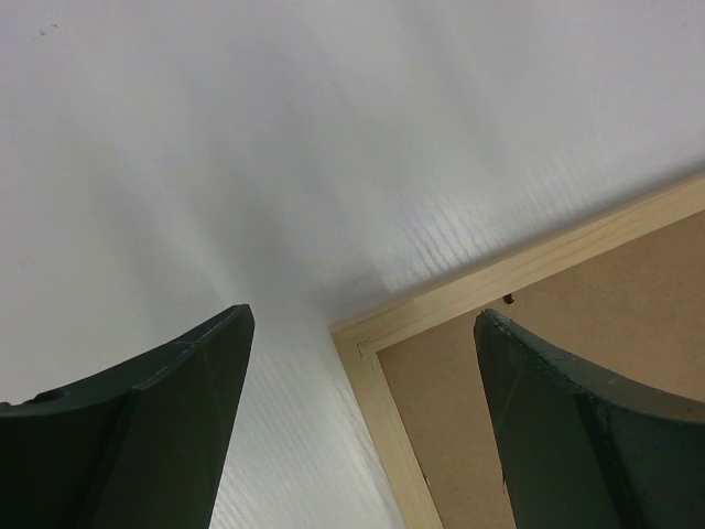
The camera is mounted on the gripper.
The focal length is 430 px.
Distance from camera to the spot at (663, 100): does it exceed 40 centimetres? No.
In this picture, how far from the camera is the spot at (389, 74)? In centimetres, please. ~19.0 centimetres.
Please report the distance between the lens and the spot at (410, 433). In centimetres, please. ~19.3 centimetres.
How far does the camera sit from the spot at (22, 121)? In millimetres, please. ~171 millimetres.
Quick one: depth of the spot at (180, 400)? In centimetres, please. ~9.4 centimetres.
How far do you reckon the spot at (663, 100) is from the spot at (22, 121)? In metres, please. ~0.287 metres.
